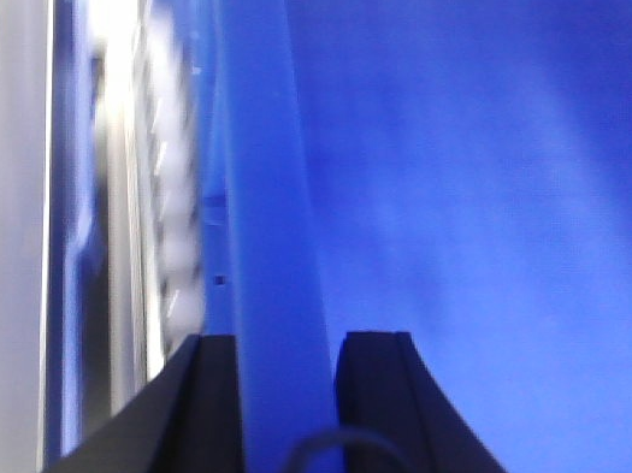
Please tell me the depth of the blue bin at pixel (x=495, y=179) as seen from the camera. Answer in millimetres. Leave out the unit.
297
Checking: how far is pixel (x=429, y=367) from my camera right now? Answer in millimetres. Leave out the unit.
284
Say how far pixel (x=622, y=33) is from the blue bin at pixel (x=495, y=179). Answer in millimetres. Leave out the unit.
151
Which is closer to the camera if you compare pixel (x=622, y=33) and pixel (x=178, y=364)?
pixel (x=178, y=364)
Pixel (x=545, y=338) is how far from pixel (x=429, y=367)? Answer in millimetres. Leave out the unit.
56
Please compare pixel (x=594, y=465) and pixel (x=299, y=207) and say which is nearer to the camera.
pixel (x=299, y=207)
